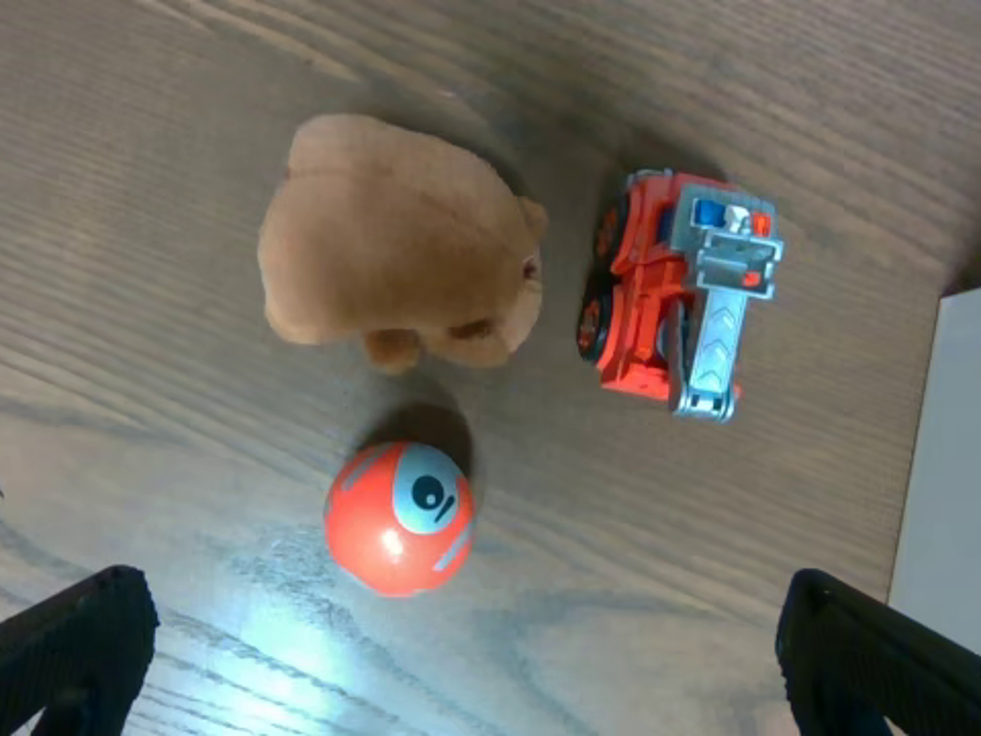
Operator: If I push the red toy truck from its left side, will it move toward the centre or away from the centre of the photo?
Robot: away from the centre
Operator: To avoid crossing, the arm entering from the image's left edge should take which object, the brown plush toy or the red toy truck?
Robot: the brown plush toy
